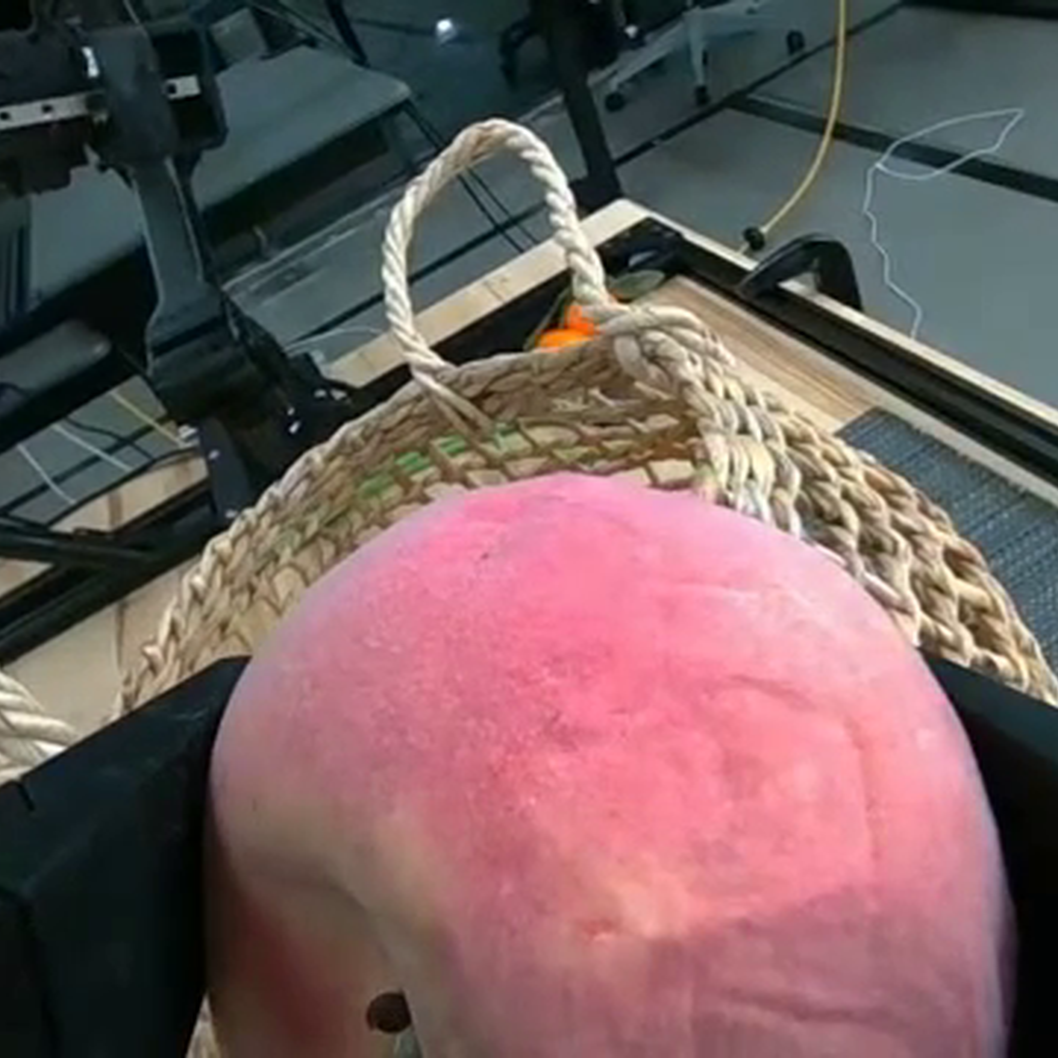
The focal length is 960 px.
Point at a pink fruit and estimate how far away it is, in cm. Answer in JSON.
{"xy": [603, 821], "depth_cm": 6.6}
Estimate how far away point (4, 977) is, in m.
0.06
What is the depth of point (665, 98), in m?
3.23
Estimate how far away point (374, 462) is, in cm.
42.8
